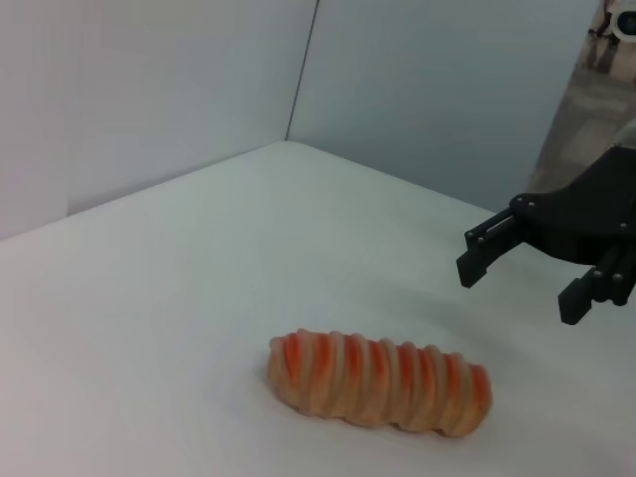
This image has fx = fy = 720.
### From this vantage point, how far off is pixel (x=331, y=100)?
91.1 cm.

### Give the depth of pixel (x=309, y=286) relative to the camera.
56.7 cm.

### Checking: how far is pixel (x=154, y=41) from my camera right now?
59.6 cm.

### Work out how far pixel (x=512, y=165) is from the camera's viewpoint.
99.9 cm.

### Tell me: pixel (x=509, y=75) or pixel (x=20, y=410), which is nearer the camera?
Pixel (x=20, y=410).

### What's the z-distance of pixel (x=217, y=67) from the camera?
69.9 cm.

### What's the spatial distance between pixel (x=512, y=165) and pixel (x=309, y=286)?
53.2 cm.

